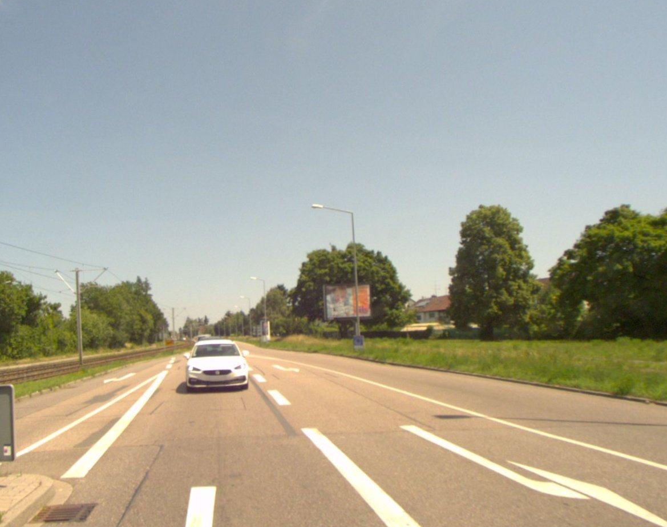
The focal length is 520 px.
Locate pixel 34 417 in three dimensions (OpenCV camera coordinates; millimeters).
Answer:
(-7182, 3614, 10980)

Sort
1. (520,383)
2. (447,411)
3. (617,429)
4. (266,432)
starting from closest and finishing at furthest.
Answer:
1. (266,432)
2. (617,429)
3. (447,411)
4. (520,383)

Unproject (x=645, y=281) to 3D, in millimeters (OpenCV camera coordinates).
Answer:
(21254, 1706, 42140)

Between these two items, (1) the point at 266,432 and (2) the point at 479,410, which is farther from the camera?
(2) the point at 479,410

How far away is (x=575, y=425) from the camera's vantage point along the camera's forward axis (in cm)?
971

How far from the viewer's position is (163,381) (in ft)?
61.6

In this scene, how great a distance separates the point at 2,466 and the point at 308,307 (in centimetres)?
7616

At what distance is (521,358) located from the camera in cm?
2251

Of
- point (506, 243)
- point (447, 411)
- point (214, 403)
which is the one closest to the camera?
point (447, 411)

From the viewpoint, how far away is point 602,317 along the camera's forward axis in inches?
2231

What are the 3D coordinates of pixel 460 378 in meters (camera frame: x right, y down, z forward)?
(4.09, 3.96, 18.37)

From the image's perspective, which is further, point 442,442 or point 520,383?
point 520,383

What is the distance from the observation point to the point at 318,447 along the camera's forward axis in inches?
290

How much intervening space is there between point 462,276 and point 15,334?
47373 mm

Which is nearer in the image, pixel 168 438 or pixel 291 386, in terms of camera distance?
pixel 168 438

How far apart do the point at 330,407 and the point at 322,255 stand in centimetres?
6865

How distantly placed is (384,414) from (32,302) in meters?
50.5

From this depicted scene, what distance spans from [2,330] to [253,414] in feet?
144

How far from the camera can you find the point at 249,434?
329 inches

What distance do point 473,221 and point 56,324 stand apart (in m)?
49.7

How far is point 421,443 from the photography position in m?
7.78

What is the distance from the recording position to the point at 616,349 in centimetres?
2900

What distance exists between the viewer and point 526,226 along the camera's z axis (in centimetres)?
6220
